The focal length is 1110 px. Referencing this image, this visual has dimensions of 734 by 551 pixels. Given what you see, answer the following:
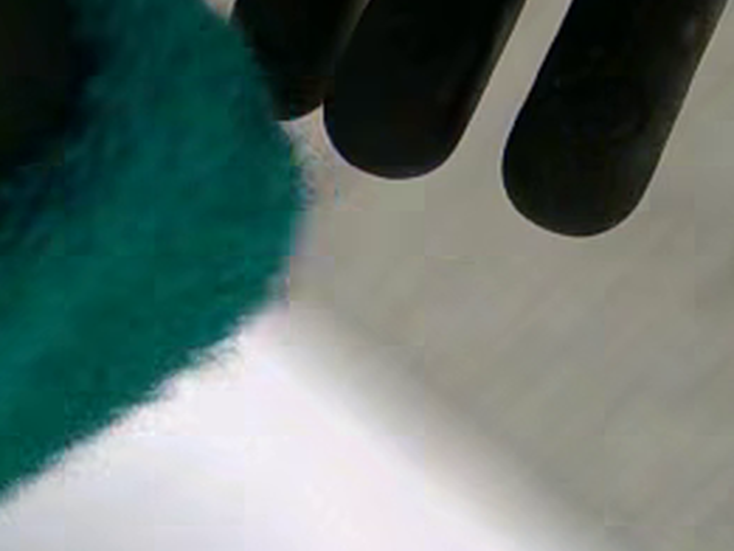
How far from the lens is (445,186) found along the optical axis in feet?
1.803

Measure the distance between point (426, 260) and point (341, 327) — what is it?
5.7 centimetres

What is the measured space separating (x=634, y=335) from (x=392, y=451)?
126mm

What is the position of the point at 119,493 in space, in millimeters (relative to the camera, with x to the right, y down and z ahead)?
(-82, 72, 363)

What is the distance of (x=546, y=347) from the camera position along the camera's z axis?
554 millimetres

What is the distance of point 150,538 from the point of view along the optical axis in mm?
355

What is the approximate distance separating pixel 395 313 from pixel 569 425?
0.100 meters

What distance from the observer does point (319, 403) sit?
0.529 m

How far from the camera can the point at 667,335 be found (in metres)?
0.540

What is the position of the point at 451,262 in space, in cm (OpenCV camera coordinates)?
(4.0, -0.7, 55.7)

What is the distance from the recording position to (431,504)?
1.709 feet

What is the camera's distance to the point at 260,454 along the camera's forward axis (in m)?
0.450

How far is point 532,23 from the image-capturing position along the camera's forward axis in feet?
1.724

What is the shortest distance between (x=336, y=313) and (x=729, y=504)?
0.676 feet

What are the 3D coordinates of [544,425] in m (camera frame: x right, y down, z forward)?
(0.085, 0.073, 0.562)

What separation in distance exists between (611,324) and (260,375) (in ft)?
0.554

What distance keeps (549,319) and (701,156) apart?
0.103 metres

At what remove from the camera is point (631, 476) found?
55.7 centimetres
